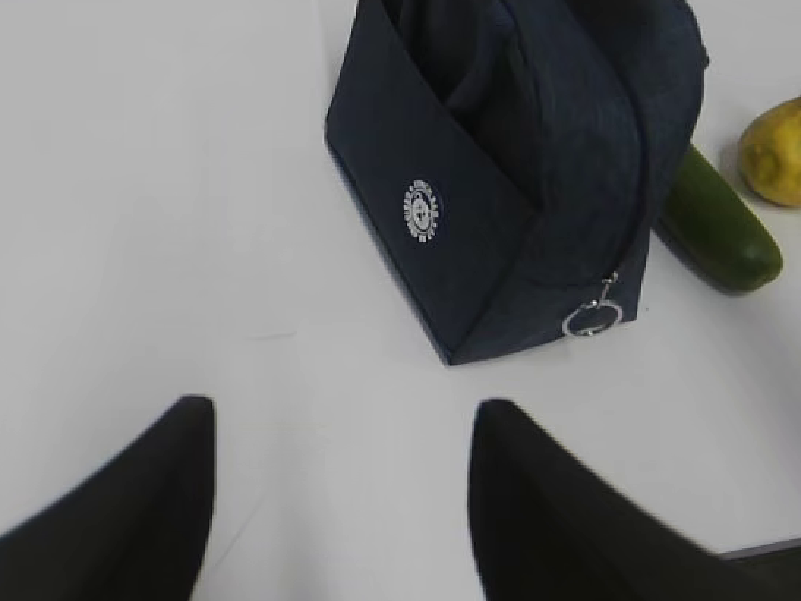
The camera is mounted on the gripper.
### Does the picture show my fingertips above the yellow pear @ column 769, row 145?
No

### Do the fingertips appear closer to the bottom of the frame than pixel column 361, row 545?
No

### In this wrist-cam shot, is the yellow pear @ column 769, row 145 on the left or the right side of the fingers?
Right

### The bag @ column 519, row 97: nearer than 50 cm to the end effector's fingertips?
Yes

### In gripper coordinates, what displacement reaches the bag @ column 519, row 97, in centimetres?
Right 7.0 cm, then up 3.3 cm, then forward 19.3 cm

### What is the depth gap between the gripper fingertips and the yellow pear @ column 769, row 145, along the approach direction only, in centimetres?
35.4 cm

